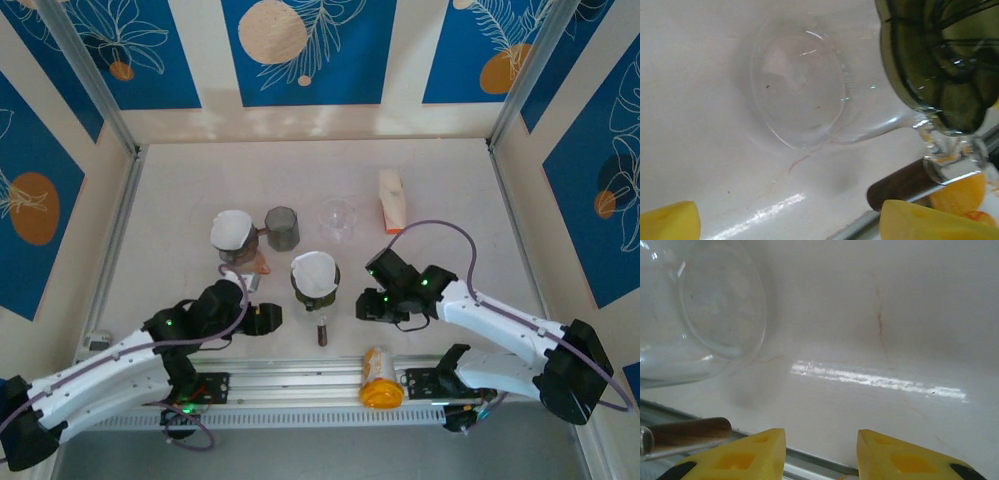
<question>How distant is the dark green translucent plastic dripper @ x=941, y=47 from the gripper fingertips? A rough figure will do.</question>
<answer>About 4in.</answer>
